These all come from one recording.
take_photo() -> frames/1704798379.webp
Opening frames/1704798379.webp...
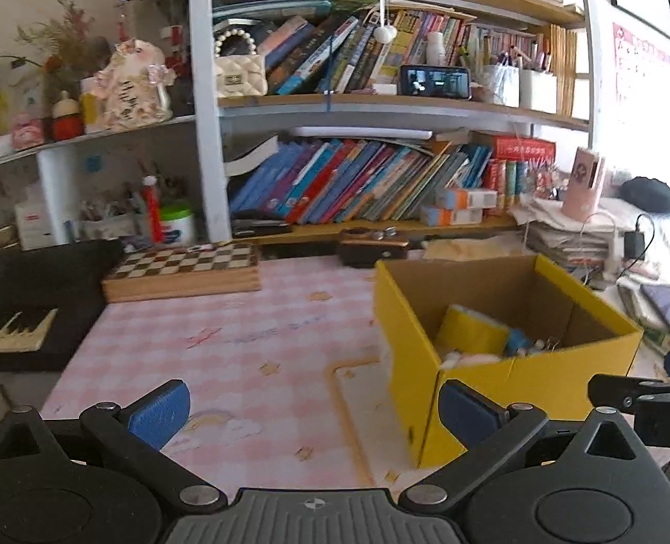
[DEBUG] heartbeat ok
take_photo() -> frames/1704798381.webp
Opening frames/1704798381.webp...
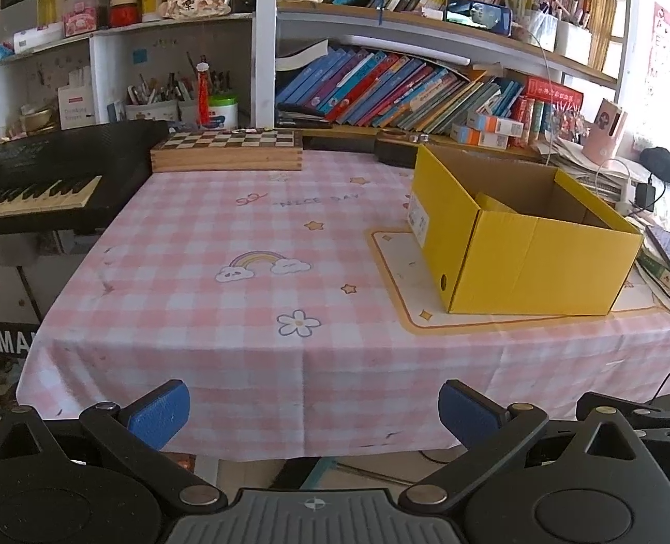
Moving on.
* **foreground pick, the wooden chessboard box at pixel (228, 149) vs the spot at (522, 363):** the spot at (522, 363)
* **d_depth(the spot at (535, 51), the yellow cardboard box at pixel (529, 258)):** 0.368 m
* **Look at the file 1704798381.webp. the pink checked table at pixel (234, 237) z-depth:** 0.480 m
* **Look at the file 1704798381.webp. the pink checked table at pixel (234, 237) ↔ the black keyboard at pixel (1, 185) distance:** 0.585 m
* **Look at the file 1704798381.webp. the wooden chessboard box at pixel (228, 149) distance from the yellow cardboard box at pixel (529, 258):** 0.536 m
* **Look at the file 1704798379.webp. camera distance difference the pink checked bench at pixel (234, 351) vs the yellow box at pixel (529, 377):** 0.213 m
